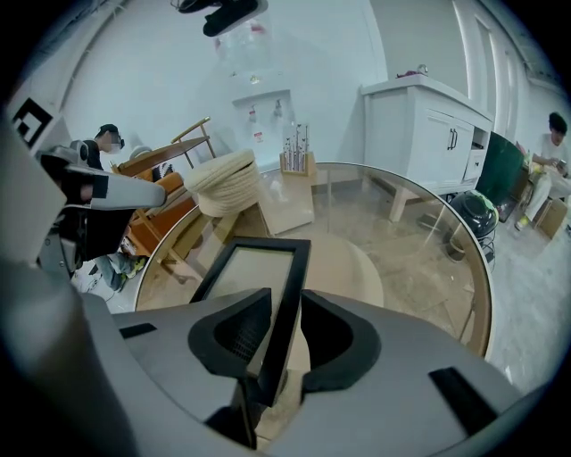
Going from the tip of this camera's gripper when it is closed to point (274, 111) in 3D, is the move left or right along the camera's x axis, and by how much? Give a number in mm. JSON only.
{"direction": "left", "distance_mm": 48}

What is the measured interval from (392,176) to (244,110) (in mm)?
573

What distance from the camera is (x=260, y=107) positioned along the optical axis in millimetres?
442

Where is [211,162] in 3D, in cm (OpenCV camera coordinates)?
(-18.7, -15.1, 29.1)

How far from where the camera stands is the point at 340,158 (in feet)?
3.03

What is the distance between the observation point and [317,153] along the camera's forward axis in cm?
90.8

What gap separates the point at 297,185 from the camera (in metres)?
0.38

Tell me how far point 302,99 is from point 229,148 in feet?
2.04

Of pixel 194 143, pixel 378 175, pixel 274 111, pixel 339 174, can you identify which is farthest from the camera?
pixel 194 143

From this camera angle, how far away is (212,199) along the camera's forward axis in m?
0.23

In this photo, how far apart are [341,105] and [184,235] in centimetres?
110.4

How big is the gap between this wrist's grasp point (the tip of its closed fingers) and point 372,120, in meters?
1.09

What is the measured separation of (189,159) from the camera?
2.840 ft

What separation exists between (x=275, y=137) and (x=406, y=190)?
54.0 centimetres

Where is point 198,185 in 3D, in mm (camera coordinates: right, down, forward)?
(-152, -67, 201)

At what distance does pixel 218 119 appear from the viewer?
0.75 m

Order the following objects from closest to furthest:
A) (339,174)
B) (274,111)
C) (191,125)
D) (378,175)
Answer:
(378,175)
(339,174)
(274,111)
(191,125)

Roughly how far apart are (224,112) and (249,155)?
2.991 ft

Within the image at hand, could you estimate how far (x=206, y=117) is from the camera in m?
0.67

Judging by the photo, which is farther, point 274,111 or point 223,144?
point 223,144

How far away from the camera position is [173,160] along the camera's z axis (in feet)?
2.98

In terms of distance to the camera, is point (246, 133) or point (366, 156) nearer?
point (246, 133)

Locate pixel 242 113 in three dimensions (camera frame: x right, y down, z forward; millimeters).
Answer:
(-183, -447, 441)

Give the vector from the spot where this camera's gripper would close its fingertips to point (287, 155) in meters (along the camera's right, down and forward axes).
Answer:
(0.007, -0.247, 0.252)

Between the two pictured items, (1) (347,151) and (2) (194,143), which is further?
(1) (347,151)

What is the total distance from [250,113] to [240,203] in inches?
17.86
